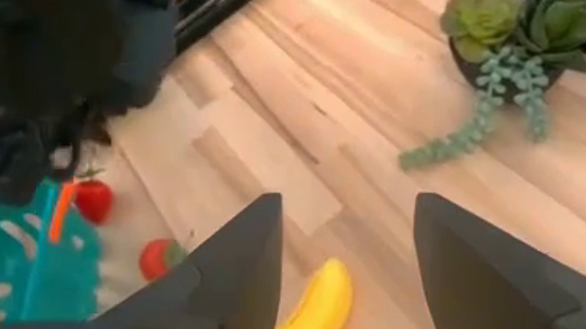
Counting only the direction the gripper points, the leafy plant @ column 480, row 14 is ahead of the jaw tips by 0.318 metres.
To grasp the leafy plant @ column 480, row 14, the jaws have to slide right.
